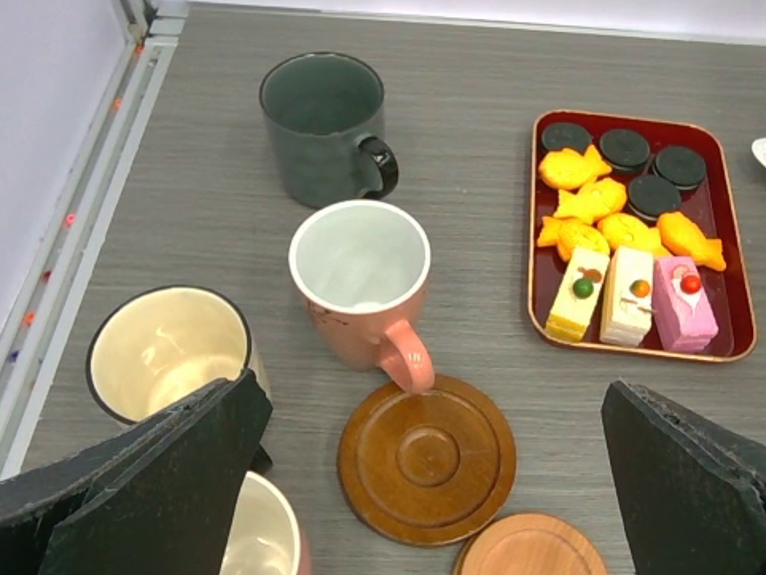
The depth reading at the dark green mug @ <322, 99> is 495 mm.
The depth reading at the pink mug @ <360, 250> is 409 mm.
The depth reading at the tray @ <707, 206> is 529 mm.
